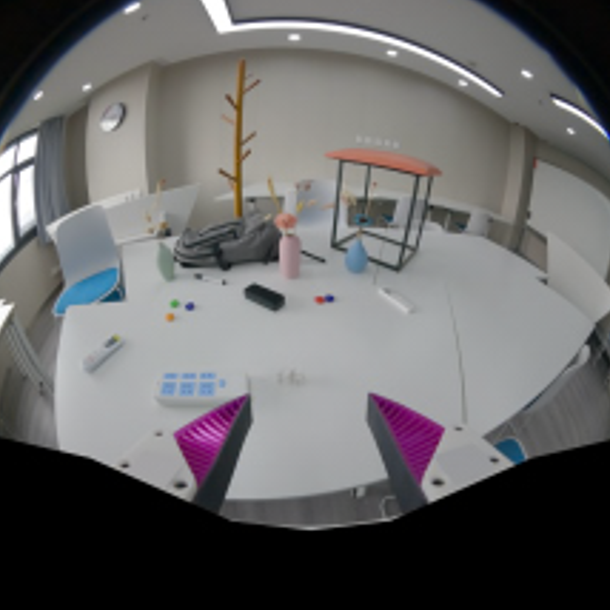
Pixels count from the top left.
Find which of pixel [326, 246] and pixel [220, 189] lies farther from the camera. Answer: Pixel [220, 189].
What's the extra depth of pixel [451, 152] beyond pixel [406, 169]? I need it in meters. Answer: About 1.86 m.
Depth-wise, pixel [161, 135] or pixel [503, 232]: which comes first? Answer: Pixel [161, 135].
